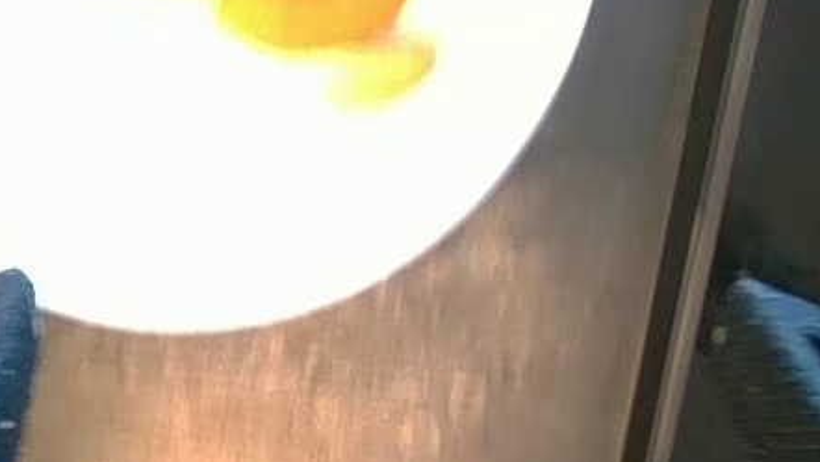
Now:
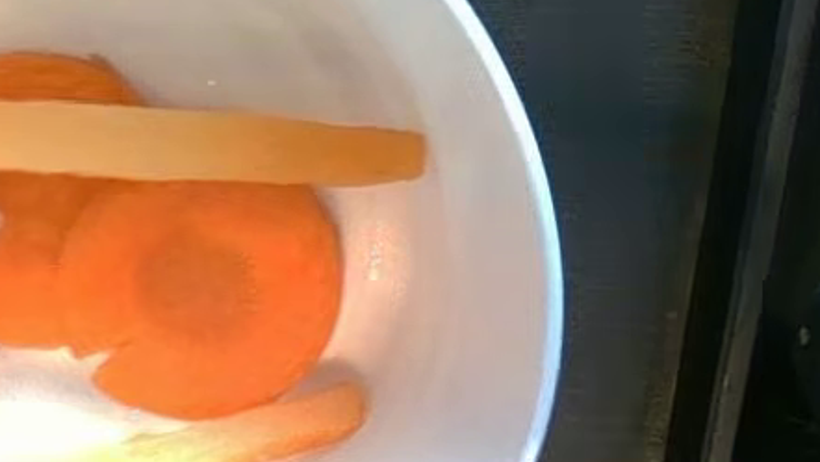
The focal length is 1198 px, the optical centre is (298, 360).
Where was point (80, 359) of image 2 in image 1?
[197, 8]
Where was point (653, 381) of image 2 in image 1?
[684, 63]
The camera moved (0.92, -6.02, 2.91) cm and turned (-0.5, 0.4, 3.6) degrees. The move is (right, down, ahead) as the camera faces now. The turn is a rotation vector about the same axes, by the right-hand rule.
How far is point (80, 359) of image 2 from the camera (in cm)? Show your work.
Match in image 1: (197, 8)
Lens distortion: small
Corrected for the turn = (197, 8) rotated by (0.5, -0.4, -3.6) degrees = (166, 4)
Disparity in y = 4 - 359 = -355 px
Pixels from centre = 4 - 360 = -356 px
Depth = (focal length * move down - pixels from centre * move ahead) / disparity = (1198 * (-6.02) - (-356) * 2.91) / (-355) = (-7211.96 - (-1035.96)) / (-355) = -6176 / (-355) = 17.4 cm
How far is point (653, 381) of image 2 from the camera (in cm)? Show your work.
Match in image 1: (684, 63)
Lens distortion: small
Corrected for the turn = (684, 63) rotated by (0.5, -0.4, -3.6) degrees = (656, 29)
Disparity in y = 29 - 381 = -352 px
Pixels from centre = 29 - 360 = -331 px
Depth = (focal length * move down - pixels from centre * move ahead) / disparity = (1198 * (-6.02) - (-331) * 2.91) / (-352) = (-7211.96 - (-963.21)) / (-352) = -6248.75 / (-352) = 17.8 cm
